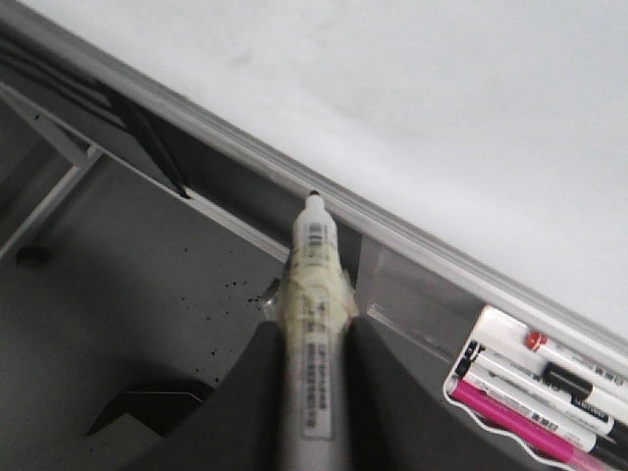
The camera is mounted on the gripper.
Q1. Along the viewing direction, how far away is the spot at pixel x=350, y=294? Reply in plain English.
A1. I'd estimate 5.1 inches.

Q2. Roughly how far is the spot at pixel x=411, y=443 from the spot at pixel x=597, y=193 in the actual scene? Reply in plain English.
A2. Around 7.0 inches, point to point.

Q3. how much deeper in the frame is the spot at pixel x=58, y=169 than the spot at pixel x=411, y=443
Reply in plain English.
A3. Around 44.6 inches deeper.

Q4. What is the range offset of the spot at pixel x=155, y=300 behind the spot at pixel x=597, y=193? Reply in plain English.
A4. The spot at pixel x=155, y=300 is farther by 36.1 inches.

